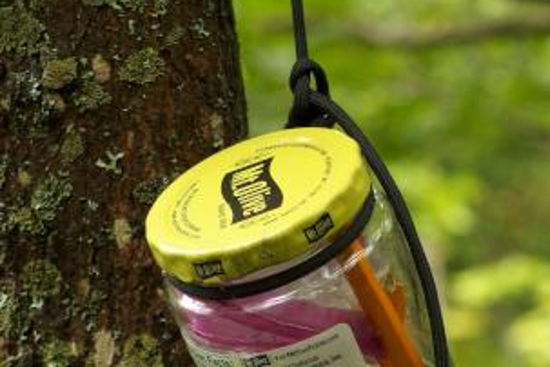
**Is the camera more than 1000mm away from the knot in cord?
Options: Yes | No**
No

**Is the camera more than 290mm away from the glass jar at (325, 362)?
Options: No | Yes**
Yes

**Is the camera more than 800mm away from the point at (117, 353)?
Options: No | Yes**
No

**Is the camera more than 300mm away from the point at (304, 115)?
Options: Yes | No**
Yes

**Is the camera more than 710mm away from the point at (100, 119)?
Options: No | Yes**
No

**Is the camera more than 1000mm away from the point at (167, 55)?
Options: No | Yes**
No

